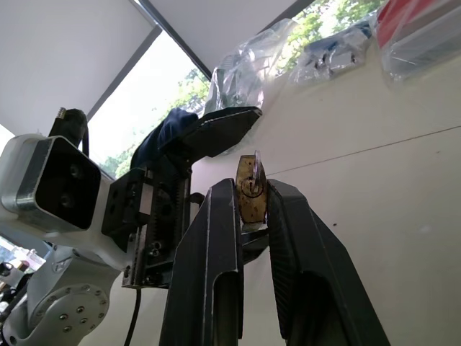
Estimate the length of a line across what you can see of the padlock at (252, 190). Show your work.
True size ≈ 2.5 cm
Edges: (247, 155), (257, 224)
Apparent size = √((257 - 247)² + (224 - 155)²) = 70 px
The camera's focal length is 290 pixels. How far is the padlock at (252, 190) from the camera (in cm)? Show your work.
Depth = focal length × true size / apparent size = 290 × 2.5 / 70 = 10.4 cm
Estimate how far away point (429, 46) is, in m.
0.292
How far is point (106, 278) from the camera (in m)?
0.218
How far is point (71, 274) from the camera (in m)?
0.201
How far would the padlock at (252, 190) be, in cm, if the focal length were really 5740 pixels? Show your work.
Depth = focal length × true size / apparent size = 5740 × 2.5 / 70 = 205.0 cm
